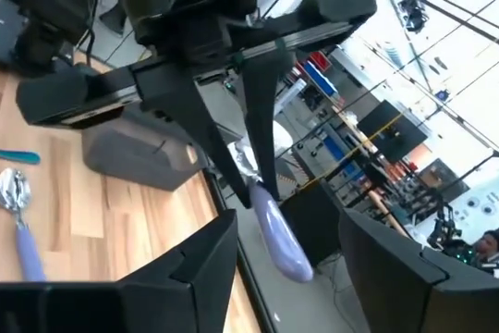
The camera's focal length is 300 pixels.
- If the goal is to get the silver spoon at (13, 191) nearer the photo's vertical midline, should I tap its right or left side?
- left
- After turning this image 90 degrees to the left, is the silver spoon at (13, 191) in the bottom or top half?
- bottom
